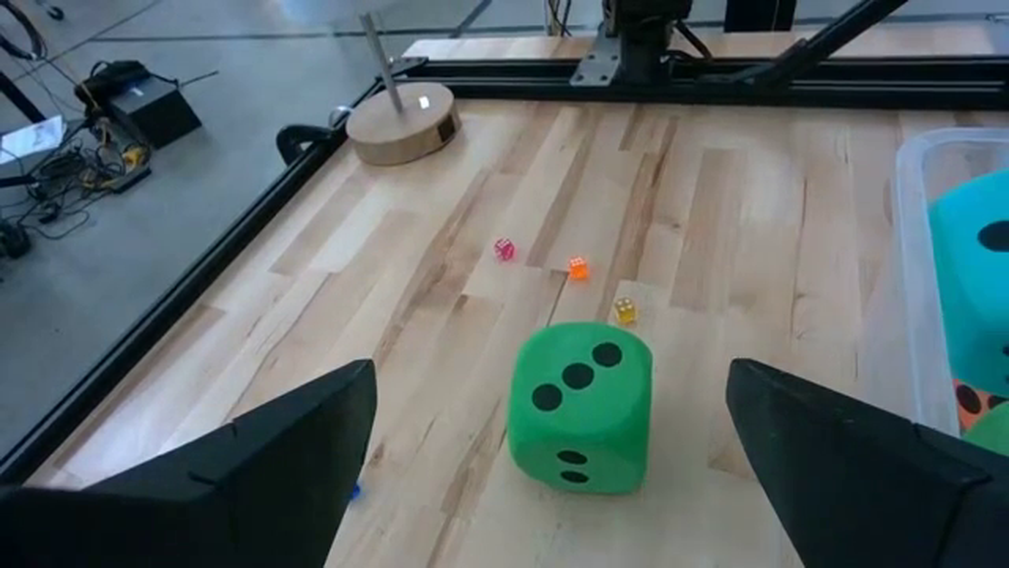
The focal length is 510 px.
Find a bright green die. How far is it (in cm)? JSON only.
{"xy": [579, 409], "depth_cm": 27.3}
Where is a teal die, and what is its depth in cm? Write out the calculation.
Position in the image: (968, 213)
Endpoints: (969, 183), (969, 384)
Size in pixels = 384 - 183 = 201 px
Actual size ≈ 9.1 cm
Distance from the camera = focal length · actual size / size in pixels = 510 · 9.1 / 201 = 23.1 cm
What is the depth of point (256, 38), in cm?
378.0
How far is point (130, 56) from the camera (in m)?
3.98
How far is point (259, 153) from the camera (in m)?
2.62
